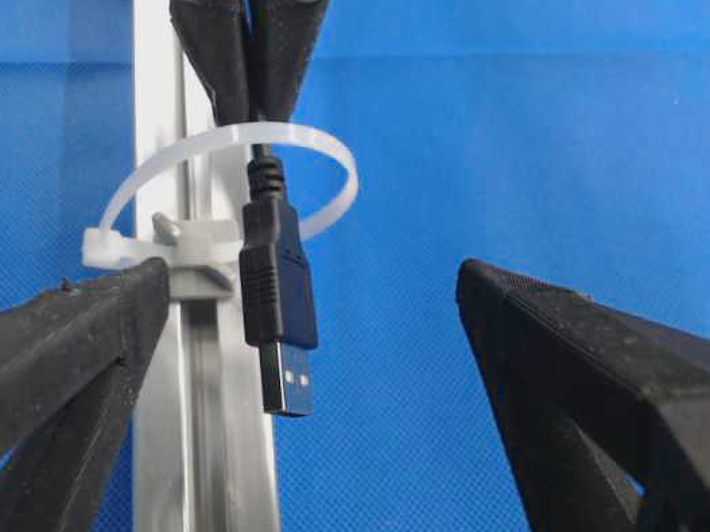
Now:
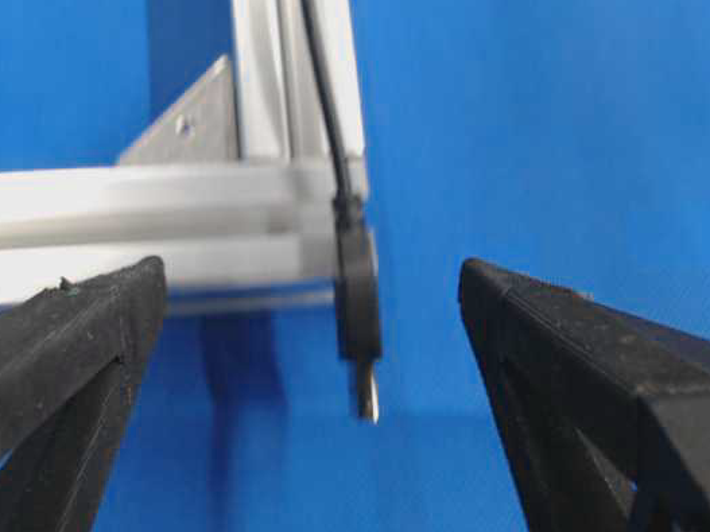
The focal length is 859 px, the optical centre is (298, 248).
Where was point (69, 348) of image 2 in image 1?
on the gripper
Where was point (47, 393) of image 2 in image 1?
on the gripper
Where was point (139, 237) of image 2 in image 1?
out of view
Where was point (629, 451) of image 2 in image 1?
on the gripper
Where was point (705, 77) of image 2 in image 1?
out of view
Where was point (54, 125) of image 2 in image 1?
out of view
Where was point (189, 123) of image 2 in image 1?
out of view
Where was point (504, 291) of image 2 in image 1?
on the gripper
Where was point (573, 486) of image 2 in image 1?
on the gripper
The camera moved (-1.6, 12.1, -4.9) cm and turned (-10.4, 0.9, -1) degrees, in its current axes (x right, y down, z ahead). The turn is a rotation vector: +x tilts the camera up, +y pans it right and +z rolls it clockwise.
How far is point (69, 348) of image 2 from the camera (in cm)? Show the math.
Match in image 1: it moves with the camera, so can't triangulate
Depth by eye: about 10.8 cm
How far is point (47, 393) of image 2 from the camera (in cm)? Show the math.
Match in image 1: it moves with the camera, so can't triangulate
Depth by eye: about 10.2 cm
